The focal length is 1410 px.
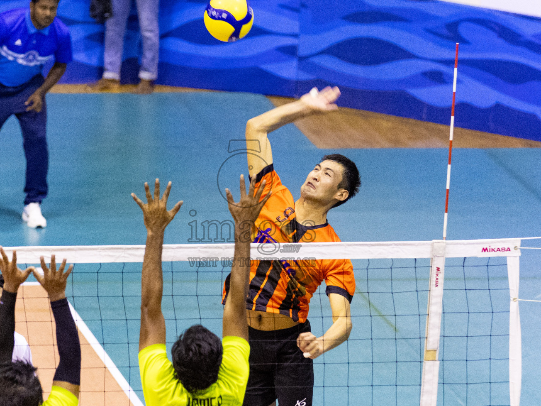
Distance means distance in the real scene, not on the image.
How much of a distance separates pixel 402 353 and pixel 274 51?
15553 millimetres

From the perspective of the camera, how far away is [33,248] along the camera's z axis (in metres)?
8.03

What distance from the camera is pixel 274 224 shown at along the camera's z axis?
8907 millimetres

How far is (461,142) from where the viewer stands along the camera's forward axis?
945 inches

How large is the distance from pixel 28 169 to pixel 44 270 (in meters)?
9.93

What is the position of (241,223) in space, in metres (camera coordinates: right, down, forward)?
(-0.15, 0.11, 7.13)

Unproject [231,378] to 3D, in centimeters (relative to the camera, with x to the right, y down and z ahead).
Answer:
(-18, 81, 650)

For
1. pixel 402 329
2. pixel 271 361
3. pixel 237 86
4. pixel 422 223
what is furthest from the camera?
pixel 237 86

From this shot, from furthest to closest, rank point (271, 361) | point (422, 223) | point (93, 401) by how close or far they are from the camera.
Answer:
point (422, 223) > point (93, 401) > point (271, 361)

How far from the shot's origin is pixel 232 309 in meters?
6.92

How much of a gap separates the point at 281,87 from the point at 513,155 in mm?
6059

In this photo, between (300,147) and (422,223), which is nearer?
(422,223)

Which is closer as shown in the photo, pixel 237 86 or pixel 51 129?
pixel 51 129

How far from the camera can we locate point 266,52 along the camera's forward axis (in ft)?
89.8

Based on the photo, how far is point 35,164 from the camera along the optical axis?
16.4 meters

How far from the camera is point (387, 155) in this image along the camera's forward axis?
2243cm

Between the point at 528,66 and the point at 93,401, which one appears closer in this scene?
the point at 93,401

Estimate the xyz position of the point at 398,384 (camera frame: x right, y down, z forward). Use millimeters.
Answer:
(1053, 1490, 11600)

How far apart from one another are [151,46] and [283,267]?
60.8 feet

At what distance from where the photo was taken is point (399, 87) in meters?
25.6

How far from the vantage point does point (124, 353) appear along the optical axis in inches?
476

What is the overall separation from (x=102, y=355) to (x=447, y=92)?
14.0 meters

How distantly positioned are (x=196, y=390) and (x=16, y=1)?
20.7m
